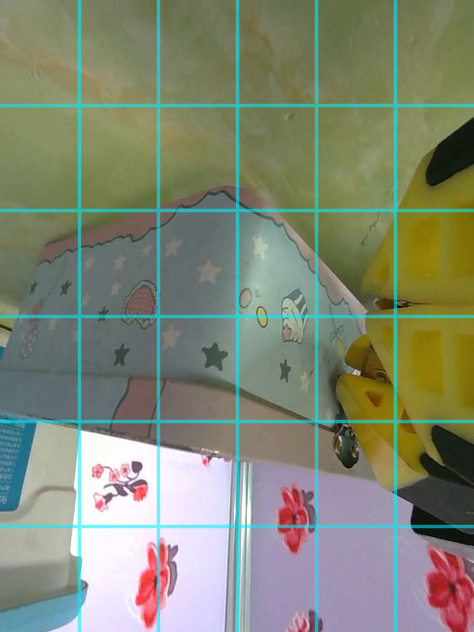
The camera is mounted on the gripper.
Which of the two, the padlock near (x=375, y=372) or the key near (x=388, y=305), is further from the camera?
My answer is the padlock.
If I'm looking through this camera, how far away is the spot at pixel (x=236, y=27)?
I'd estimate 93 mm.
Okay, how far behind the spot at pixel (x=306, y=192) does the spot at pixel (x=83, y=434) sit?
425 mm behind.
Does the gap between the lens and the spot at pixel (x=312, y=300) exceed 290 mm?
no
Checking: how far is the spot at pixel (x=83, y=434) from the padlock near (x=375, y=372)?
546 mm or so.
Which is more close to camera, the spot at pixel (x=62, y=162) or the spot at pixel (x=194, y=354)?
The spot at pixel (x=194, y=354) is closest.
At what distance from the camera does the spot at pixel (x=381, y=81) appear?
103 mm.
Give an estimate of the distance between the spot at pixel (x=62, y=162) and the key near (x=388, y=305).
About 118 mm, straight-line.
